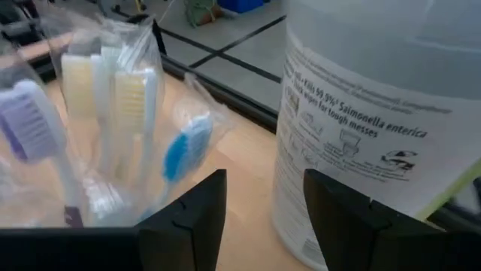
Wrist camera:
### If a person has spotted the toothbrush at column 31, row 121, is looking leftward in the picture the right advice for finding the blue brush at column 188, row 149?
No.

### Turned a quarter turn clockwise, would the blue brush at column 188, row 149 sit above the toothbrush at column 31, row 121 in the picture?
No.

